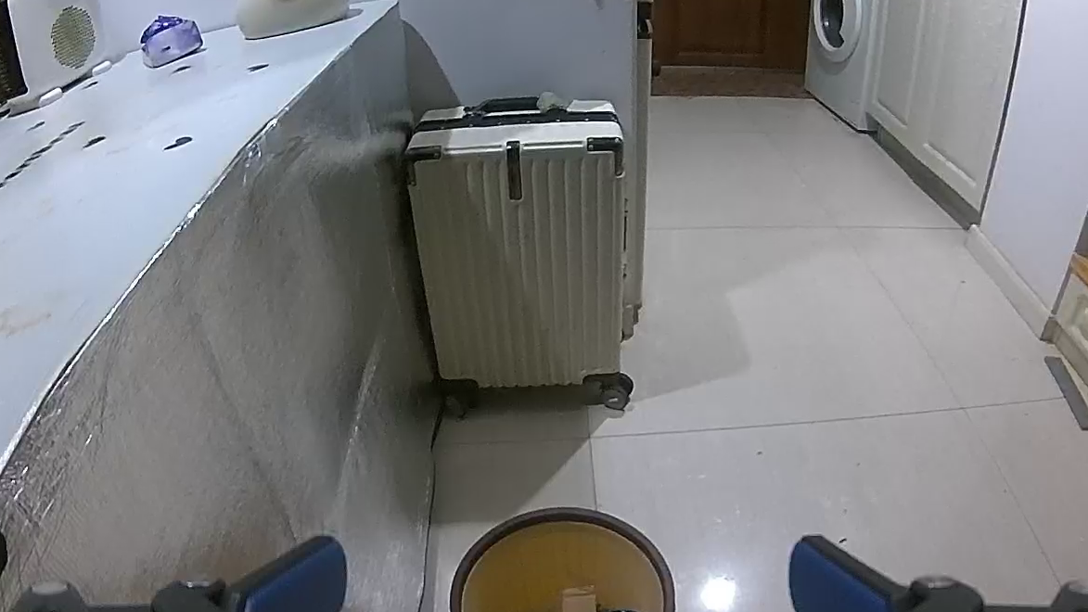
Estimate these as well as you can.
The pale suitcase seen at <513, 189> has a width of 336 mm.
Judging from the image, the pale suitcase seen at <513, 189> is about 516 mm long.
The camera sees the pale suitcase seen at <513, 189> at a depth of 1040 mm.
